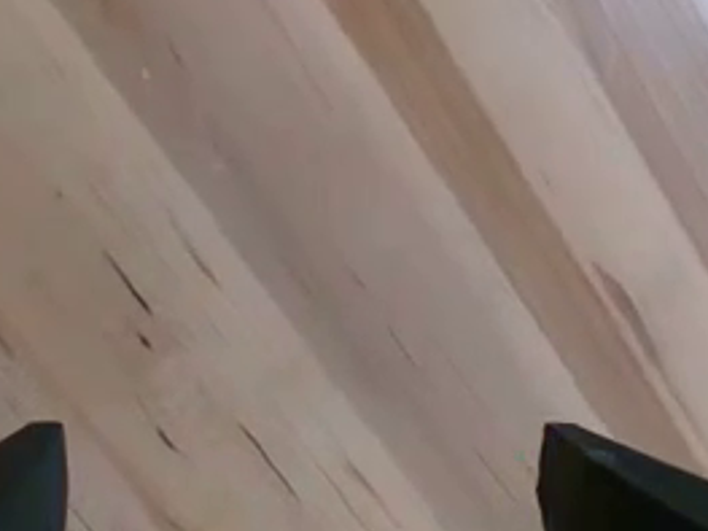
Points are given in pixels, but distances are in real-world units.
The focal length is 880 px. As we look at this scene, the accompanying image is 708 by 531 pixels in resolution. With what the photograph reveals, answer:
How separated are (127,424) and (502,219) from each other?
9.0 cm

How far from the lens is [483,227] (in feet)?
0.625

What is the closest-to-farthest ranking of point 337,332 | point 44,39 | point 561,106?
point 44,39
point 337,332
point 561,106

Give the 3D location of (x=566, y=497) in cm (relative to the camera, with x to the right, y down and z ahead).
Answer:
(2.4, 2.6, 10.1)

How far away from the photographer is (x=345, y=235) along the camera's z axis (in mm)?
177

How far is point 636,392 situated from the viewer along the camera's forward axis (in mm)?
210

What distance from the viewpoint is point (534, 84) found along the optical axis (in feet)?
0.640

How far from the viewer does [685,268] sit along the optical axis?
215mm

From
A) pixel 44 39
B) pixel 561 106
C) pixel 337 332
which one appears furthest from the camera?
pixel 561 106

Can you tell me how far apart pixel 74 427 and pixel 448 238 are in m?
0.085

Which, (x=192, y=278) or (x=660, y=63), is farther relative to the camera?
(x=660, y=63)

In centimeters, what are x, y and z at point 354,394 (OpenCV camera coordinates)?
(-0.1, 2.6, 17.8)

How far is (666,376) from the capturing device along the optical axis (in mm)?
213

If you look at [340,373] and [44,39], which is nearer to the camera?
[44,39]

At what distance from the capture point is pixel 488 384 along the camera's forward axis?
0.192 m

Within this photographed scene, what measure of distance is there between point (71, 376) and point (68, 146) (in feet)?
0.136

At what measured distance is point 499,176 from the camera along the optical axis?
192 mm

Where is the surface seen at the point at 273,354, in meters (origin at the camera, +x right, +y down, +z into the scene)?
(-0.016, 0.018, 0.170)

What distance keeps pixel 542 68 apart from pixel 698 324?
0.238ft

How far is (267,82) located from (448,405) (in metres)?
0.077

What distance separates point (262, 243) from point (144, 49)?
4.3cm

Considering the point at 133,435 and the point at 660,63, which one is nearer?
the point at 133,435

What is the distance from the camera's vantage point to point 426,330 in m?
0.185
